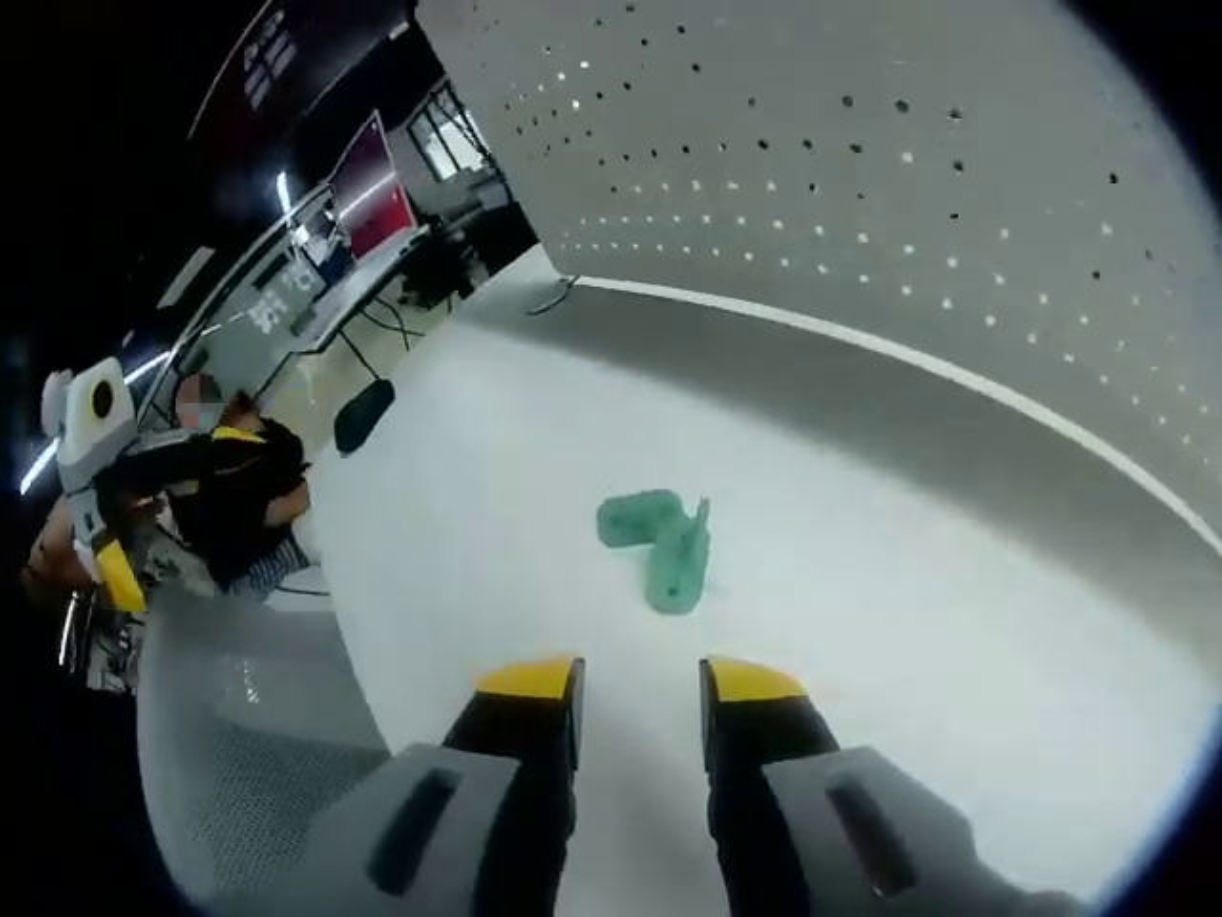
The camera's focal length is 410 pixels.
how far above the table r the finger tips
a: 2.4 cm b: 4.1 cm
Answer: b
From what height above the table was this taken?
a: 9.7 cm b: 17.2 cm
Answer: b
